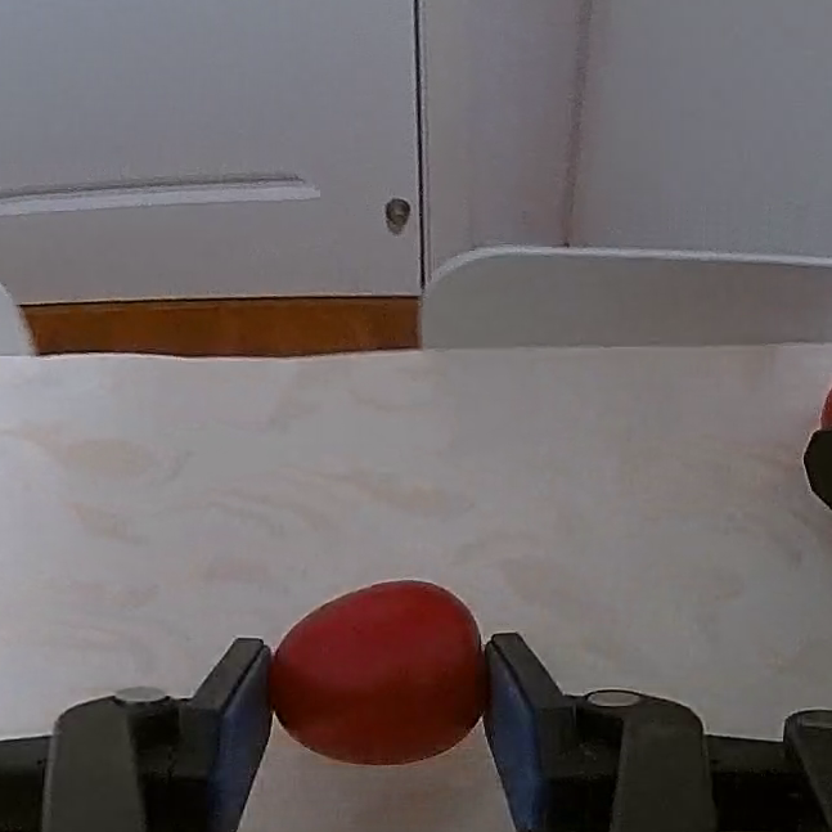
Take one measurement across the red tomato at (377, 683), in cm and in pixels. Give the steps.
Physical size ≈ 2.8 cm
Edge pixels: (359, 590), (394, 764)
Size in pixels = sqrt((394 - 359)^2 + (764 - 590)^2) = 177 px
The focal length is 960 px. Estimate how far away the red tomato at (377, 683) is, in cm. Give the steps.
Distance from the camera = focal length * physical size / size in pixels = 960 * 2.8 / 177 = 15.2 cm
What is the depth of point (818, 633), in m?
0.19
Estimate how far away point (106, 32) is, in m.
1.06
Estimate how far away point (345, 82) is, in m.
1.12
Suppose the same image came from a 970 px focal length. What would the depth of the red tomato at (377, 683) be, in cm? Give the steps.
Distance from the camera = focal length * physical size / size in pixels = 970 * 2.8 / 177 = 15.3 cm
